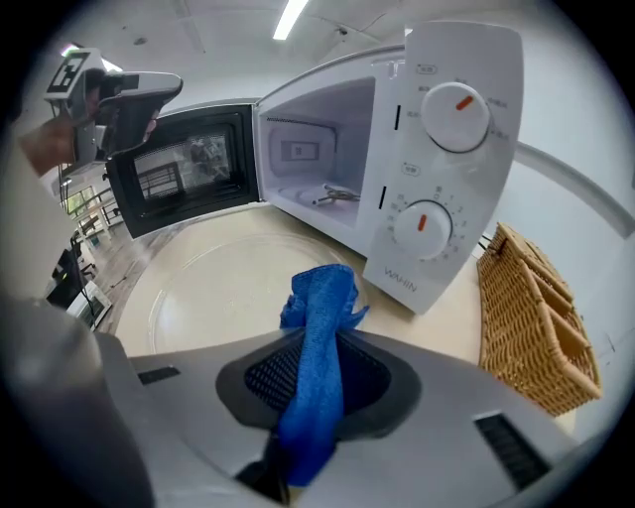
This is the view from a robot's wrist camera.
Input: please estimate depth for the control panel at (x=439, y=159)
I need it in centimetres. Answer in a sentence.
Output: The estimated depth of the control panel at (x=439, y=159) from the camera is 8.2 cm.
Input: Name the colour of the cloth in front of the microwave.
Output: Blue.
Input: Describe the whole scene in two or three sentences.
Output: A white microwave with two dials stands on a pale table with its door open, and a round clear glass plate lies on the table in front of it. A blue cloth hangs at the gripper in the foreground, and a woven wicker basket sits to the right. On the left, a hand holds another grey device with a black-and-white marker, with a bright room behind it.
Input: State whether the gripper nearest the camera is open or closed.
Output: Closed, pinching a cloth.
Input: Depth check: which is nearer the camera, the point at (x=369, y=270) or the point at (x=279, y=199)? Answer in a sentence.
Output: Between the point at (x=369, y=270) and the point at (x=279, y=199), the one that comes first in depth is the point at (x=369, y=270).
